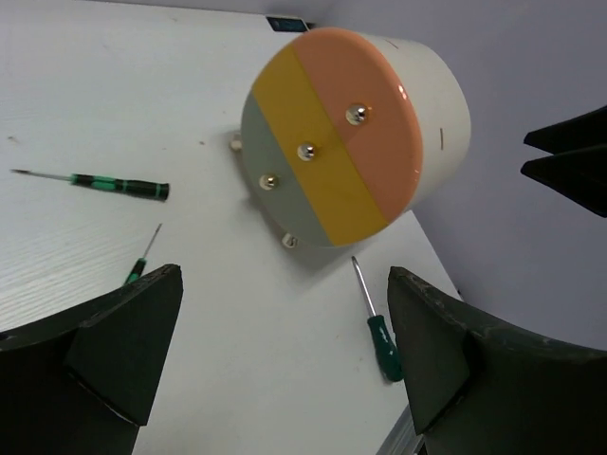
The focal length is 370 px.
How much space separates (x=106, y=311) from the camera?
0.094 m

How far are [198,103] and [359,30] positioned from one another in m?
0.435

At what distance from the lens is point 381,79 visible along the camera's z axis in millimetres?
343

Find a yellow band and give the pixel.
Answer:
(327,185)

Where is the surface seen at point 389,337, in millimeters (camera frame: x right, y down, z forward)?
(140, 161, 560)

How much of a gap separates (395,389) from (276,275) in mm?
260

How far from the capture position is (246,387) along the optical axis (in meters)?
0.417

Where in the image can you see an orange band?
(384, 95)

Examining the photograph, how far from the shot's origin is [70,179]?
0.377 metres

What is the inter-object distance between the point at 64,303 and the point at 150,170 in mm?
174

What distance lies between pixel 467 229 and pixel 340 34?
551mm

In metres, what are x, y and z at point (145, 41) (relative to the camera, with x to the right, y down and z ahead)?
(-0.203, -0.256, 0.497)

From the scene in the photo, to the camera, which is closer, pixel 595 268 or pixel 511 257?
pixel 595 268

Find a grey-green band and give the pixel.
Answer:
(285,213)

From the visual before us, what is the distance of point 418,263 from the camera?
71.4 cm

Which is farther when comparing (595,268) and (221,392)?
(595,268)

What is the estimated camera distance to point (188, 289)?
415 mm

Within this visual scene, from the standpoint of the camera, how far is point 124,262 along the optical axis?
0.383 m

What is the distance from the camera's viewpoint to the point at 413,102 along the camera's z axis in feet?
1.126

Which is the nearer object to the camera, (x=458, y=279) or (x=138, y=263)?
(x=138, y=263)

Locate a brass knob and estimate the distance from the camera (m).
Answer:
(305, 151), 0.411 m
